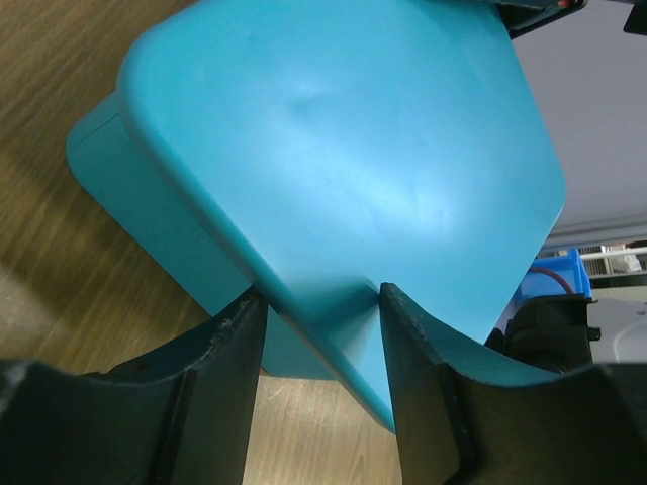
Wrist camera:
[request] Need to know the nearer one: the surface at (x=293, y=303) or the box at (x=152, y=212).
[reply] The surface at (x=293, y=303).
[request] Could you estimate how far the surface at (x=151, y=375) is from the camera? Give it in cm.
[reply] 6.7 centimetres.
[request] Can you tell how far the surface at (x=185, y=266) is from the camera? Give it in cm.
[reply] 18.4 centimetres.
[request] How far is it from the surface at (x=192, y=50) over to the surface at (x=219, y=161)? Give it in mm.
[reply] 32 millimetres.
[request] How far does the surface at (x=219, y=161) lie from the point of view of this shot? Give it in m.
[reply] 0.115 metres.
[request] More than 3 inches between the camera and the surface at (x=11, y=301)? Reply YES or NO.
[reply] YES.
